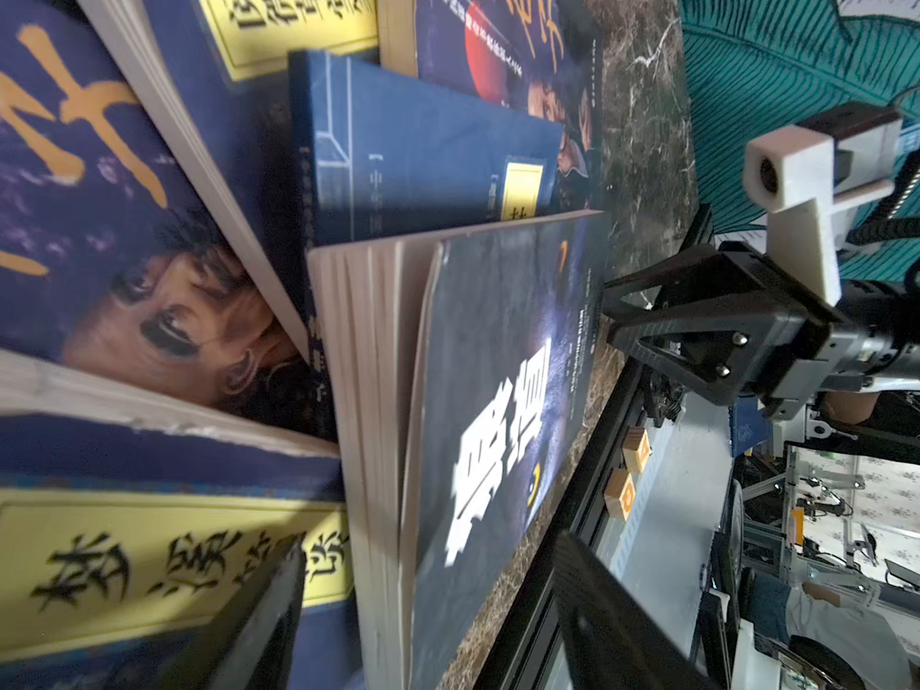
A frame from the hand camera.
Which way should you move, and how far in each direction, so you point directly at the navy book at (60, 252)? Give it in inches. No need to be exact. Left by 3 inches, up by 3 inches
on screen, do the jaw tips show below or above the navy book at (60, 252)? Below
